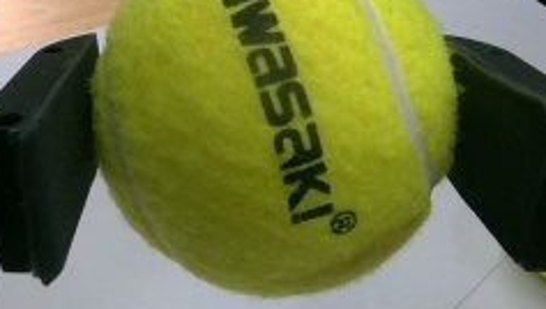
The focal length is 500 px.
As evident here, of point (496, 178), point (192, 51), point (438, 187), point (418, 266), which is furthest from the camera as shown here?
point (438, 187)

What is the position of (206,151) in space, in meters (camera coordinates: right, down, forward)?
(-0.008, 0.000, 0.061)

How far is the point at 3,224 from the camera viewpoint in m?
0.073

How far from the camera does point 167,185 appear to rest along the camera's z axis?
6.4 centimetres

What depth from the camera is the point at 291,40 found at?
6.0 centimetres

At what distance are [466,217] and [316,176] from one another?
315 mm

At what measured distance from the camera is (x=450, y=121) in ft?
0.257

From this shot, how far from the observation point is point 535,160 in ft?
0.263

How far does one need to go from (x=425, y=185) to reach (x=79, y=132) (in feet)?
0.189

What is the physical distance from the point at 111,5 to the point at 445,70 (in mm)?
408

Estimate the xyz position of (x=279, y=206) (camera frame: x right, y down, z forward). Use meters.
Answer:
(0.001, 0.006, 0.062)

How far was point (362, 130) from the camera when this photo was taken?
6.2cm

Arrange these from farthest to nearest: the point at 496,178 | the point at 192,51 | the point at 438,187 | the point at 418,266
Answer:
the point at 438,187, the point at 418,266, the point at 496,178, the point at 192,51

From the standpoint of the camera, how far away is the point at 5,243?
75 mm

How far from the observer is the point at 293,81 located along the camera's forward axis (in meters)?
0.060

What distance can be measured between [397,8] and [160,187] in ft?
0.133

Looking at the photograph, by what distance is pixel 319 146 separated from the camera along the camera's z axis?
61 millimetres

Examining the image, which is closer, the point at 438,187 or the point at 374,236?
the point at 374,236

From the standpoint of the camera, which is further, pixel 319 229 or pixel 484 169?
pixel 484 169

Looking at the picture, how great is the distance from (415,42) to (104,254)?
0.231 meters

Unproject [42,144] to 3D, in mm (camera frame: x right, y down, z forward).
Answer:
(-33, -1, 70)

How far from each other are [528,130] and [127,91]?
6.1 centimetres

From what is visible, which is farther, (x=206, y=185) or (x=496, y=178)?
(x=496, y=178)
